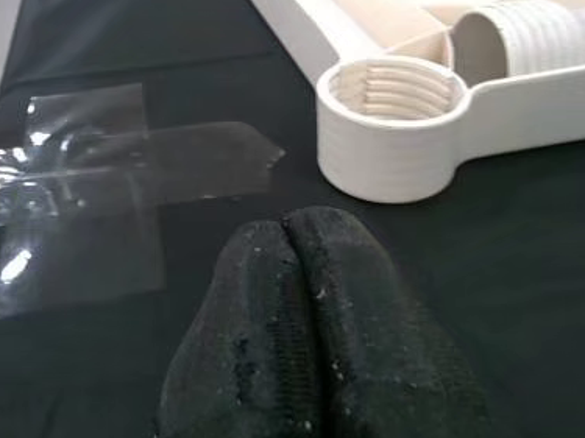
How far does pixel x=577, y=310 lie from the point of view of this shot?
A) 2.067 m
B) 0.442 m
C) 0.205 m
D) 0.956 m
C
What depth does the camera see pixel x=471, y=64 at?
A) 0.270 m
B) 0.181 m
A
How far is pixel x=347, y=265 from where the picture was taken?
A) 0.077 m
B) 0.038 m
A
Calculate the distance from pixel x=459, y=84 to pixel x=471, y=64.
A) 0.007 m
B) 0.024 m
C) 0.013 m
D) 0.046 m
D
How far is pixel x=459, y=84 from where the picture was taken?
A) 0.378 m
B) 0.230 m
B
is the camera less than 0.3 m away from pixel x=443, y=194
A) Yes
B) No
A
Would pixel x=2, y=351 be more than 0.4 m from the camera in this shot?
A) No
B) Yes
A
